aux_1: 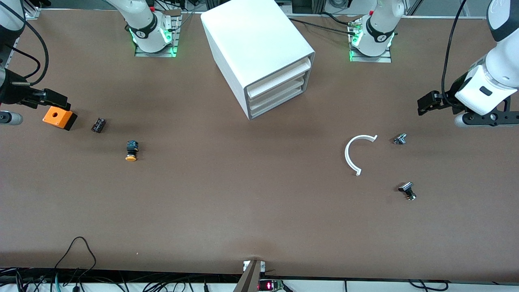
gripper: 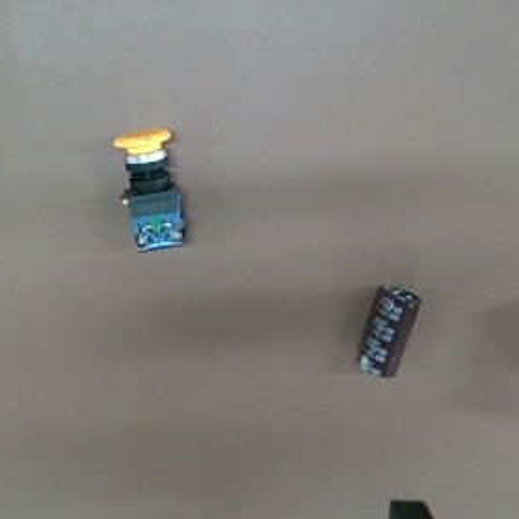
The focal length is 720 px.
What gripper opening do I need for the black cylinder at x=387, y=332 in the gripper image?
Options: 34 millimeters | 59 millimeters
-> 34 millimeters
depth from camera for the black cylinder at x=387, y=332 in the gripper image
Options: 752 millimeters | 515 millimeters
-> 515 millimeters
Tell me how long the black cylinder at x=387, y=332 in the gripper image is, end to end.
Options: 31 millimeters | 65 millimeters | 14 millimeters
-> 65 millimeters
